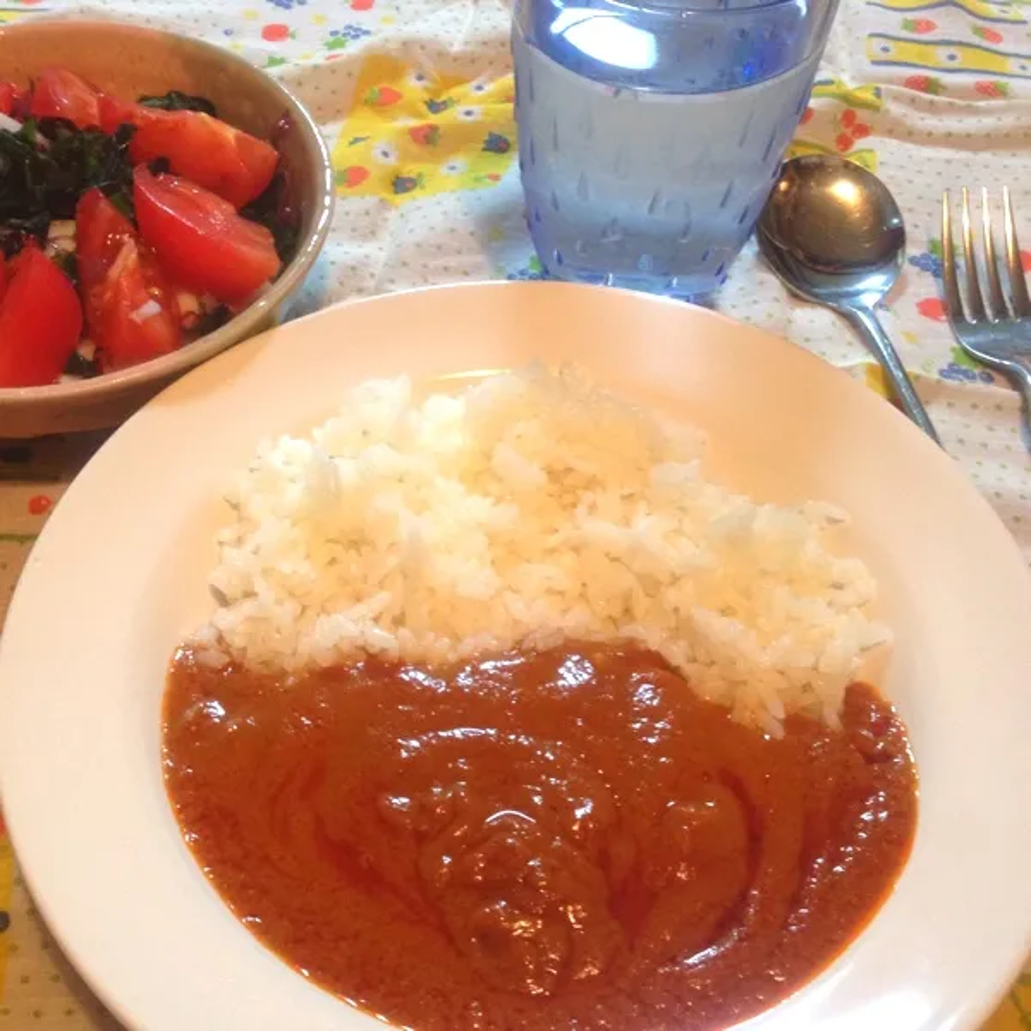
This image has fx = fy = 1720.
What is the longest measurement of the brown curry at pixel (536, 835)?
Approximately 16.3 centimeters
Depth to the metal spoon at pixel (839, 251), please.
Approximately 52.9 centimeters
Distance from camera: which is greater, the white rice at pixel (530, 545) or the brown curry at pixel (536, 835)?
The white rice
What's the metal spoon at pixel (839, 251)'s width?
Approximately 4.1 centimeters
